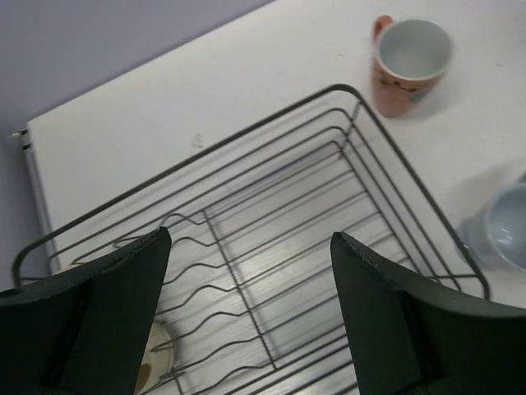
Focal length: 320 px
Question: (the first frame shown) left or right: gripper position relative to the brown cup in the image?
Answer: Left.

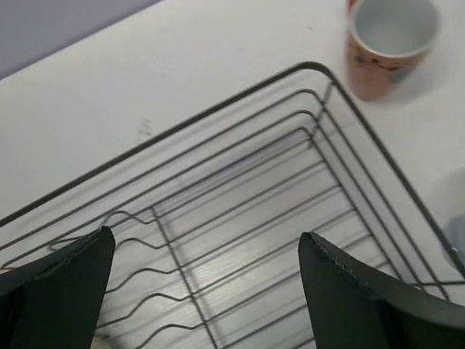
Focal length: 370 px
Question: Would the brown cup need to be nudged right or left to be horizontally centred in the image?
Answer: Left.

